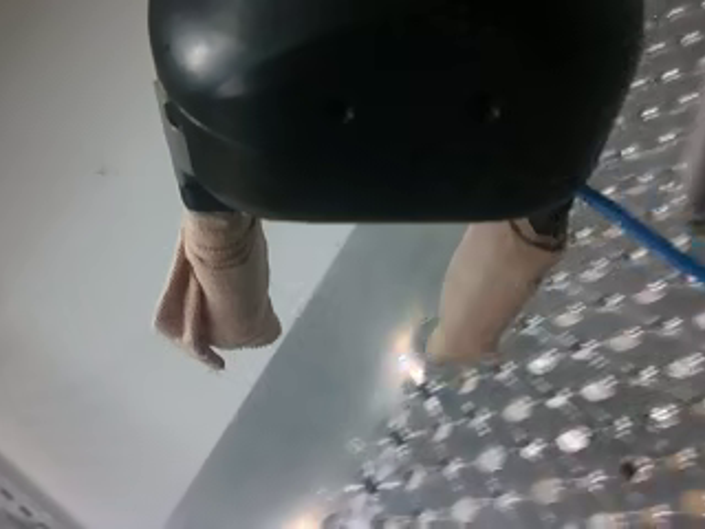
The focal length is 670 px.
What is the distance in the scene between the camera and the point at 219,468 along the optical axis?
0.25 m

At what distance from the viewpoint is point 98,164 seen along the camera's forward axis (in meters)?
1.28

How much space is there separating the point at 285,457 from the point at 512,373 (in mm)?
89

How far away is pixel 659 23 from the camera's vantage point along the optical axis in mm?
291

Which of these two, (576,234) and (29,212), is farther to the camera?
(29,212)

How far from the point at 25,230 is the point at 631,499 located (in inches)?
50.22

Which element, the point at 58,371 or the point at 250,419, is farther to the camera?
the point at 58,371

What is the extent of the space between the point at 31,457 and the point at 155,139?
1.986 ft

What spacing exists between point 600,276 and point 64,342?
1.07 metres

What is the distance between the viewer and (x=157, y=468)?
1.00 m

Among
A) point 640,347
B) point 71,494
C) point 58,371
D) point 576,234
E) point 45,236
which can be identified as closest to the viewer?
point 640,347

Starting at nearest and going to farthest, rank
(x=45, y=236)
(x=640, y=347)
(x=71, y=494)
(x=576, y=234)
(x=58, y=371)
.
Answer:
(x=640, y=347), (x=576, y=234), (x=71, y=494), (x=58, y=371), (x=45, y=236)

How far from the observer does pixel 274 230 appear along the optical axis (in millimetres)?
1091

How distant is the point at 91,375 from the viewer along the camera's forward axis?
1.09 meters

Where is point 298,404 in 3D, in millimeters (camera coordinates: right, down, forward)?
(-21, 54, 257)

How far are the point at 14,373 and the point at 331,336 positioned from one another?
1054 millimetres

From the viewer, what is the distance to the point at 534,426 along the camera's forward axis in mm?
232

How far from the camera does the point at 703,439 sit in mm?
217

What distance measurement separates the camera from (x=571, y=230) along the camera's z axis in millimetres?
260

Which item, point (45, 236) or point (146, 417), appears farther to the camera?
point (45, 236)

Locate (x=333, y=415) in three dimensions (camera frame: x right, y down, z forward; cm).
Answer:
(-0.7, 5.7, 25.2)

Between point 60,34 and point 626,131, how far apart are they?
1494 mm

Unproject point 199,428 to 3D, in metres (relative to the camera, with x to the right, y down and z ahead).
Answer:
(-0.234, 0.251, 1.006)
